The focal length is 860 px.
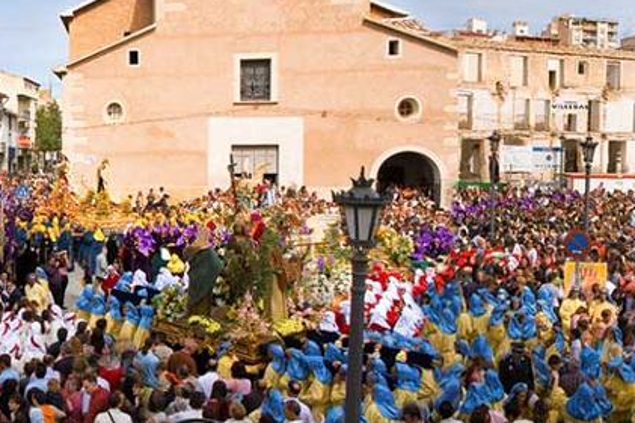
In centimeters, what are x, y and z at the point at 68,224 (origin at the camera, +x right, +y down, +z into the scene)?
(-620, 32, 2111)

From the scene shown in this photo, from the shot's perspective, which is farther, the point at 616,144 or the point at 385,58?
the point at 616,144

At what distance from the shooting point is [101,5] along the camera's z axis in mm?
37747

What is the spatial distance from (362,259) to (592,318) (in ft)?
26.8

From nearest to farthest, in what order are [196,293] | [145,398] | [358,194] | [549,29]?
[358,194] → [145,398] → [196,293] → [549,29]

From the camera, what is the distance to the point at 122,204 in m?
27.7

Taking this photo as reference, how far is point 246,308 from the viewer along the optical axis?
43.0 feet

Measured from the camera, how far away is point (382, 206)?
6161 mm

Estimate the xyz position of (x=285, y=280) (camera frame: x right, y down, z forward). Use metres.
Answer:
(-0.51, 1.09, 13.76)

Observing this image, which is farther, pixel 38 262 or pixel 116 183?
pixel 116 183

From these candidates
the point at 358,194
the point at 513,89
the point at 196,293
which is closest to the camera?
the point at 358,194

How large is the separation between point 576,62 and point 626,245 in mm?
35567

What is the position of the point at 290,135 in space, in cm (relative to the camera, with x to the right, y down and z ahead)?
(-111, -309, 3473)

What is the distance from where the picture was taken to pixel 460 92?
5055 centimetres

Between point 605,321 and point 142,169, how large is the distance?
25175 millimetres

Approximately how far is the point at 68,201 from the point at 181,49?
10714mm

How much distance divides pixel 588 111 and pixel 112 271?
41.9 m

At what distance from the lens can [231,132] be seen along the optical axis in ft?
114

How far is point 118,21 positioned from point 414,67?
1352 cm

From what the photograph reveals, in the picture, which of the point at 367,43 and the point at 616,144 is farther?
the point at 616,144

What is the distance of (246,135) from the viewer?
1368 inches

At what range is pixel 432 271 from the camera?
61.6ft

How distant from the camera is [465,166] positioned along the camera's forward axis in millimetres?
52489
